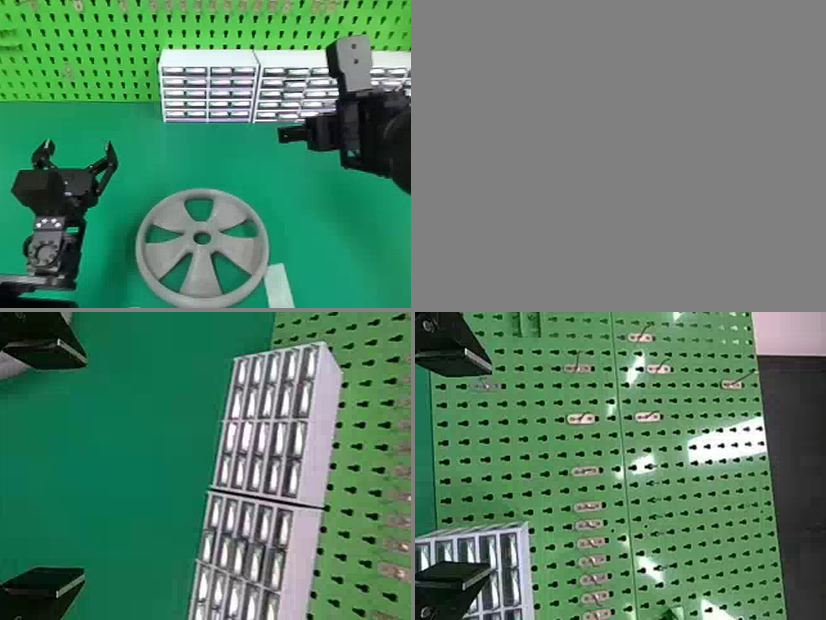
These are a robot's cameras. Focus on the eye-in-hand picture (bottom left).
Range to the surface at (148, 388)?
53.0 cm.
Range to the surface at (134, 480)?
53.5 cm.
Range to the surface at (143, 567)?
56.6 cm.
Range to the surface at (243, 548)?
56.4 cm.
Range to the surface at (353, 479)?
60.1 cm.
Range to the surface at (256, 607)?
53.1 cm.
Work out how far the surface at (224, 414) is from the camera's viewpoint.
68.1 cm.
